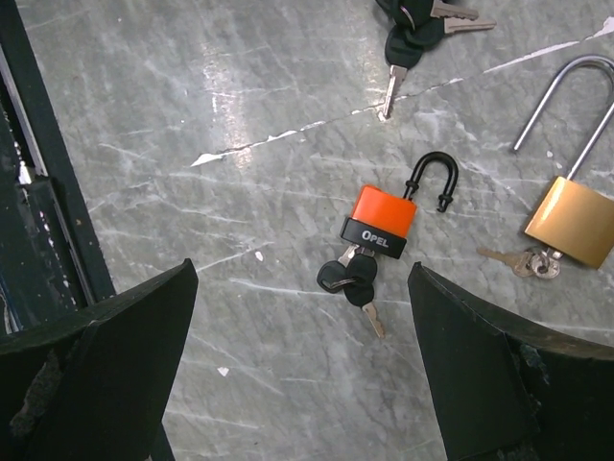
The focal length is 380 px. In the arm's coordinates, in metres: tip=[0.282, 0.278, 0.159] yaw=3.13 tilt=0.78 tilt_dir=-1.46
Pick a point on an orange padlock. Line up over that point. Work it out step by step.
Orange padlock: at (380, 222)
Where the gripper would land: (331, 232)
Error right in the picture ≈ 0.036 m
Error up in the picture ≈ 0.010 m
Picture right, in the arm's axes = (cos(yaw), sin(yaw)) = (cos(3.13), sin(3.13)) = (-1.000, 0.012)
Picture up, in the arm's axes = (-sin(yaw), cos(yaw)) = (-0.012, -1.000)
Move = error right * picture right + error up * picture up = 0.036 * (-1.000, 0.012) + 0.010 * (-0.012, -1.000) = (-0.036, -0.010) m
Target = tip + move = (0.282, 0.278) + (-0.036, -0.010) = (0.246, 0.268) m
Length of the move = sqrt((-0.036)^2 + (-0.010)^2) = 0.037 m
Lined up before moving (within 0.02 m)? 0.037 >= 0.02, so no
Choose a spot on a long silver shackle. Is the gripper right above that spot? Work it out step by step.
Long silver shackle: at (582, 157)
Where the gripper would land: (331, 232)
Error right in the picture ≈ 0.172 m
Error up in the picture ≈ 0.055 m
Picture right, in the arm's axes = (cos(yaw), sin(yaw)) = (cos(3.13), sin(3.13)) = (-1.000, 0.012)
Picture up, in the arm's axes = (-sin(yaw), cos(yaw)) = (-0.012, -1.000)
Move = error right * picture right + error up * picture up = 0.172 * (-1.000, 0.012) + 0.055 * (-0.012, -1.000) = (-0.173, -0.053) m
Target = tip + move = (0.282, 0.278) + (-0.173, -0.053) = (0.109, 0.225) m
Length of the move = sqrt((-0.173)^2 + (-0.053)^2) = 0.181 m
Lined up (within 0.02 m)? 0.181 >= 0.02, so no
